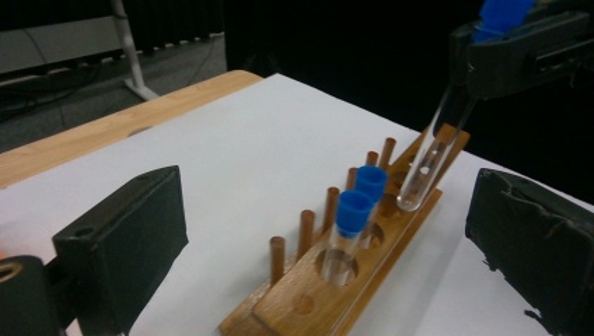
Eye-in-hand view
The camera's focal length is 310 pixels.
### Please report how much more distance separates the camera from the point at (x=39, y=88) than from the point at (x=143, y=144).
127.5 cm

### The point at (x=502, y=193) — depth?
7.7 cm

### distance camera the point at (x=548, y=303)
6.3 cm

### Estimate the camera's range to the point at (x=220, y=276).
24.2 cm

### Is the point at (x=39, y=202) less than 60 cm from the camera? True or false?
True

### Find the depth of the point at (x=285, y=235).
27.8 cm

### How far are the point at (x=502, y=193) and the point at (x=143, y=144) from each other?
37.0 cm

### How far from the point at (x=220, y=276) is the point at (x=285, y=235)?
6.6 cm

